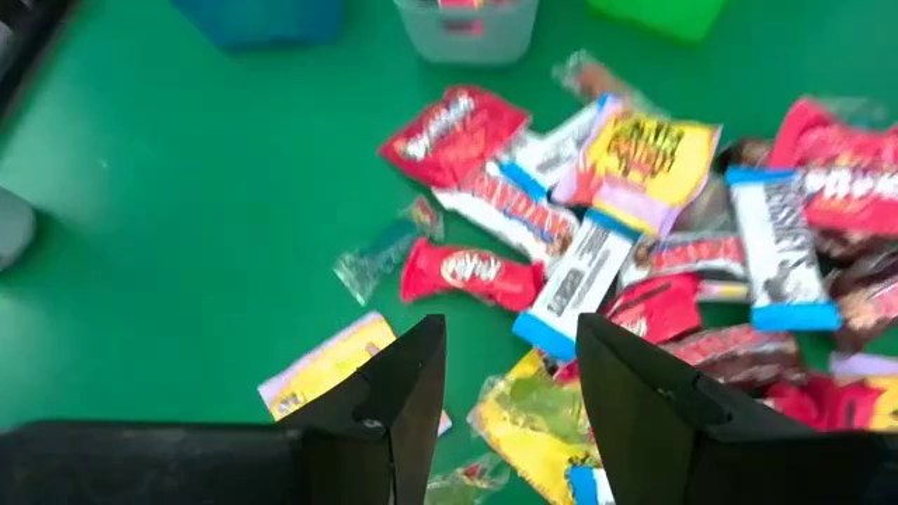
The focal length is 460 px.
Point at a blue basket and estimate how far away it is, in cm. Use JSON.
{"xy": [244, 23], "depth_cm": 35.2}
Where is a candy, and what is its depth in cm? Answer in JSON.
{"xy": [444, 268], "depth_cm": 25.9}
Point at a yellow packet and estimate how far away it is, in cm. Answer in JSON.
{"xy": [540, 450], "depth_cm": 22.3}
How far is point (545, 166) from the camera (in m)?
0.28
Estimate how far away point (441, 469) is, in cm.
23.3
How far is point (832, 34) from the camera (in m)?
0.31
